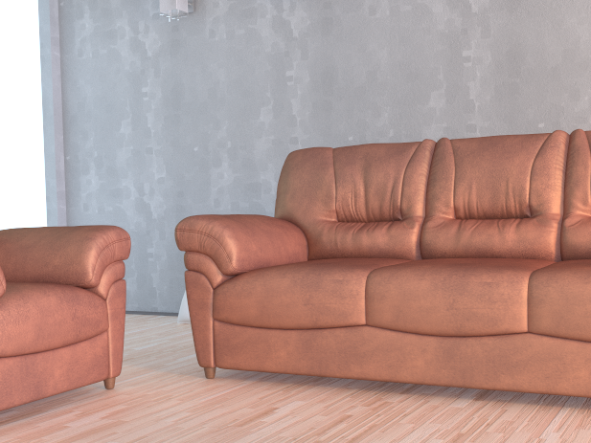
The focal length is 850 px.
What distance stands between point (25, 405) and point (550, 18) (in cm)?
317

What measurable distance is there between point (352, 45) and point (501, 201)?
5.73ft

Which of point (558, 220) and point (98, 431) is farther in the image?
point (558, 220)

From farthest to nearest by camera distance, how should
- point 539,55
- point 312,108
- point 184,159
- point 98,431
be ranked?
point 184,159 → point 312,108 → point 539,55 → point 98,431

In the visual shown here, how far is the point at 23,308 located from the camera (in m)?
2.71

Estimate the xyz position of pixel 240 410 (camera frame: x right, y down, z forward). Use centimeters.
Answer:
(-18, 63, 280)

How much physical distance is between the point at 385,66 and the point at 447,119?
0.47 metres

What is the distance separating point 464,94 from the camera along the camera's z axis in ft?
15.2

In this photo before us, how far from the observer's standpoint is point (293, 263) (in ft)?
11.1

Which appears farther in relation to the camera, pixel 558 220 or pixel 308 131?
pixel 308 131

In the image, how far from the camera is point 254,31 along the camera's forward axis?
5178 mm

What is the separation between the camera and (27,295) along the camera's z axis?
2763 mm

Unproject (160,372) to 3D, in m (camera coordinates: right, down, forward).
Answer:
(-0.56, 0.63, 3.50)

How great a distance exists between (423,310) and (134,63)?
3335 millimetres

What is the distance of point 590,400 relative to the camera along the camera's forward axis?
9.46 feet

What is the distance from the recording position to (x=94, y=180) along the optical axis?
18.8 feet

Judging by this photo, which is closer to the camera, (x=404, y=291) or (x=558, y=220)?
(x=404, y=291)

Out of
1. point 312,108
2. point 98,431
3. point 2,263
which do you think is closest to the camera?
point 98,431

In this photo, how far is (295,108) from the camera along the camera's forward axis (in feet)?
16.6

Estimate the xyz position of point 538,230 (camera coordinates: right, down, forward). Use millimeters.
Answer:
(944, 35, 3354)

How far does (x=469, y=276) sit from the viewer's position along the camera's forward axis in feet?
9.41

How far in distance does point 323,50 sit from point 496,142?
1.65 metres

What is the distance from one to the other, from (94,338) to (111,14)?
3.18 metres
